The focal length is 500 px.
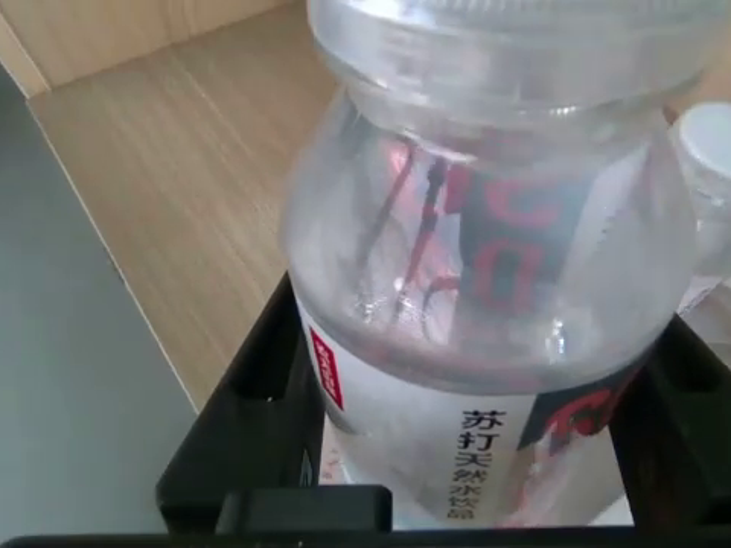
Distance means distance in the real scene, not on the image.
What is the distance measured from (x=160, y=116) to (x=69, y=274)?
0.845m

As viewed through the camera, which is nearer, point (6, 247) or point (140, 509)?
point (140, 509)

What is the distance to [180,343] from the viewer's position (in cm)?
31.3

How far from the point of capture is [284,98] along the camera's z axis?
1.431 feet

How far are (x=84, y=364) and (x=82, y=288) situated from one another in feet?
0.598

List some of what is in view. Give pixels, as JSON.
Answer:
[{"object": "bottle", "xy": [488, 274]}]

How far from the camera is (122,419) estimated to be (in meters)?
0.931

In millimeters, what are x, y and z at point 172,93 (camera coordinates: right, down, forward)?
(-165, -156, 443)

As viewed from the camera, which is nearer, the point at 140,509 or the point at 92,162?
the point at 92,162

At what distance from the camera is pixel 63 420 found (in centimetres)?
94.1

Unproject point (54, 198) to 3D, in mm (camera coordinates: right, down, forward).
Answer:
(-741, -181, 1251)

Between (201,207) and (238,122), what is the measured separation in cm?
9.2

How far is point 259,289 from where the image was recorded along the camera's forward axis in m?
0.332

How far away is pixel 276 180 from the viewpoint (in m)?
0.384

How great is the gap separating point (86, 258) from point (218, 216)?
3.041ft

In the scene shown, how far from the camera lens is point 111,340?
102.4cm

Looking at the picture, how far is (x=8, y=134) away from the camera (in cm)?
139.5

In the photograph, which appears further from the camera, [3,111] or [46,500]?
[3,111]
